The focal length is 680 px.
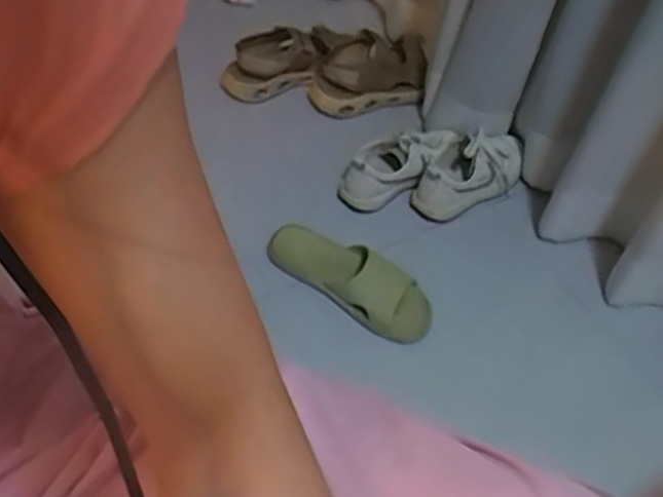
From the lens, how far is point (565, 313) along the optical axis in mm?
976

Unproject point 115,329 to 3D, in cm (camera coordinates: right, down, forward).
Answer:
(-7.5, 2.8, 23.7)

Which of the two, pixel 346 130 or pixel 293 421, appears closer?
pixel 293 421

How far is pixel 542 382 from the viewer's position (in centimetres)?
104.1

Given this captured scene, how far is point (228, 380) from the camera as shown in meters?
0.283

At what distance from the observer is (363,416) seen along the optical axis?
1.152 ft

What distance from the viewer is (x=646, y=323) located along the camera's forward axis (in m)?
0.903

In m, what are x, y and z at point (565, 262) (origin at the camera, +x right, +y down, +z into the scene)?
(0.327, 0.019, 0.946)

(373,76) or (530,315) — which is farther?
(373,76)

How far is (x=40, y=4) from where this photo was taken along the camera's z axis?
0.167m

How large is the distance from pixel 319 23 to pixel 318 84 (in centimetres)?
16.6

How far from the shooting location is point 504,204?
99.9 centimetres

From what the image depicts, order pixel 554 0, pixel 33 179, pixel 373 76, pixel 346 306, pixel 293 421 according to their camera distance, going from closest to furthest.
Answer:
pixel 33 179, pixel 293 421, pixel 554 0, pixel 346 306, pixel 373 76

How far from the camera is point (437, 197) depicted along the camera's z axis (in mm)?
979

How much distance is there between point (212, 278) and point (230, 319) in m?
0.026

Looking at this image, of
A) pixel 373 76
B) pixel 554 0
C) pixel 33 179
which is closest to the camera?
pixel 33 179

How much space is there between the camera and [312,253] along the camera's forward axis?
0.942 meters

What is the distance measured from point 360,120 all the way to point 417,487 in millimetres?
805

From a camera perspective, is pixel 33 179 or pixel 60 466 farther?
pixel 60 466

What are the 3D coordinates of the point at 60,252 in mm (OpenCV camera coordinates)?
(-86, 1, 214)

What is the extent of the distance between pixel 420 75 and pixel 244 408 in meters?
0.891

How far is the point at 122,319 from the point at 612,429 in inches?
36.21

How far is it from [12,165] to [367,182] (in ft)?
2.620
